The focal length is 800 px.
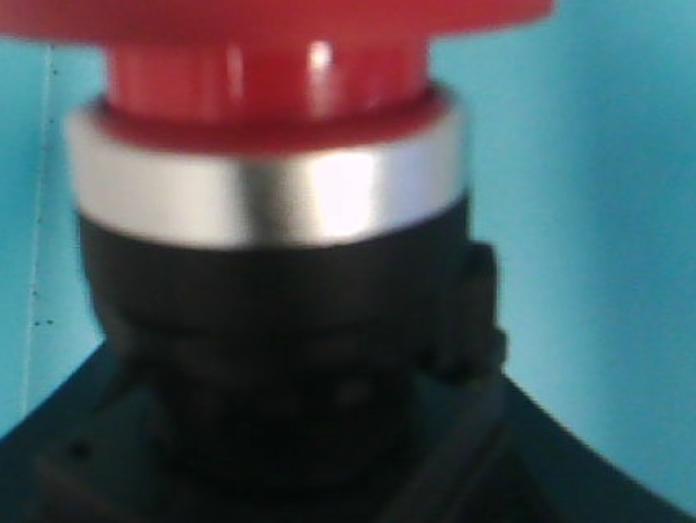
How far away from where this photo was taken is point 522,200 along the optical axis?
0.779 ft

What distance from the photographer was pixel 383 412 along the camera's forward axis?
7.6cm

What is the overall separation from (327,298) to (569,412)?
0.181 metres

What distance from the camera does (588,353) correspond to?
0.236 m

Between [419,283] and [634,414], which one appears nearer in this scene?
[419,283]

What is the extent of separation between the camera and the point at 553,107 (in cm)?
23.9

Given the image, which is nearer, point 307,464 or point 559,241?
point 307,464

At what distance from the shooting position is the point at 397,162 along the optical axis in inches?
2.73

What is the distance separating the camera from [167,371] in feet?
0.232

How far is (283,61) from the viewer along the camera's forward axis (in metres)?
0.062

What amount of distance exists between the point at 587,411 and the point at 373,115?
187 mm

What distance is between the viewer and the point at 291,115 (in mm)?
65

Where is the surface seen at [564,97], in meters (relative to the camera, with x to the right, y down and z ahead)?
(0.064, -0.049, 0.239)

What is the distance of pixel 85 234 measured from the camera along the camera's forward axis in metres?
0.072

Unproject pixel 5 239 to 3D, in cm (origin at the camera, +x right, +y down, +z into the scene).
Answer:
(-9.3, -0.6, 21.2)

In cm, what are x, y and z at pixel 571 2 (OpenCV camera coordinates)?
(6.7, -7.8, 24.1)

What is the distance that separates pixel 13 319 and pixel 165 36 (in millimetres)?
180

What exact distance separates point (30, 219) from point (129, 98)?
6.74 inches

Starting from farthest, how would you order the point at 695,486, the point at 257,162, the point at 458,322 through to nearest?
the point at 695,486, the point at 458,322, the point at 257,162

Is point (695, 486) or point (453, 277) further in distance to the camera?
point (695, 486)

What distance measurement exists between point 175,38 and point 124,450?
4.3 centimetres

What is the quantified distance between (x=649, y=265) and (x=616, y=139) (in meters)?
0.037

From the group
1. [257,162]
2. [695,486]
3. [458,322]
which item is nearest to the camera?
[257,162]
